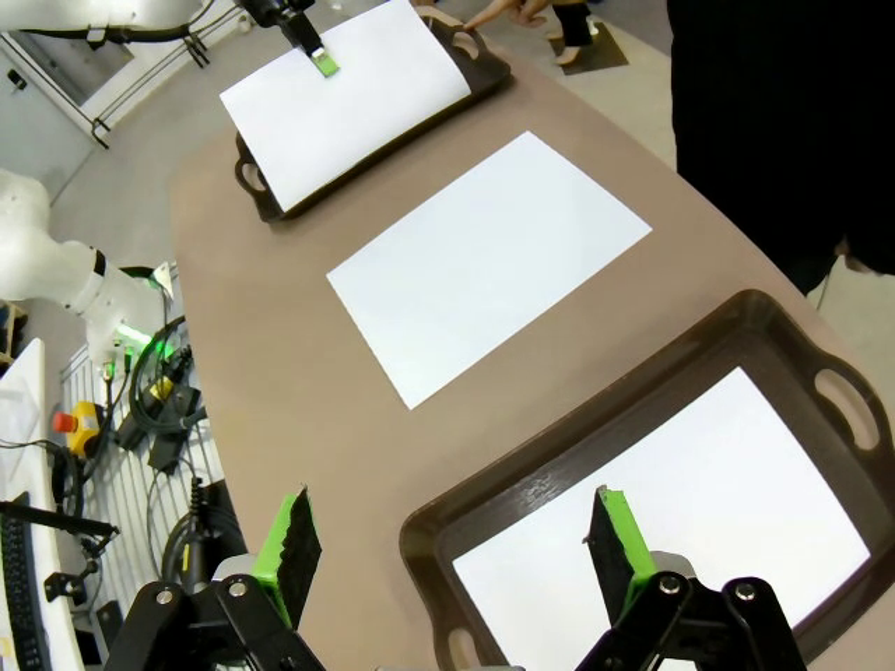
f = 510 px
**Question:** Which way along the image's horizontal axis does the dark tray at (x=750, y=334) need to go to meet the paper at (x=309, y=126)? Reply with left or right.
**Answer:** left

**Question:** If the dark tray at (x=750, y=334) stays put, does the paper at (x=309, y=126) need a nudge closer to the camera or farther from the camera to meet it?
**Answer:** closer

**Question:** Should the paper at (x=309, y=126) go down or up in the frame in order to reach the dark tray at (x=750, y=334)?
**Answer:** down

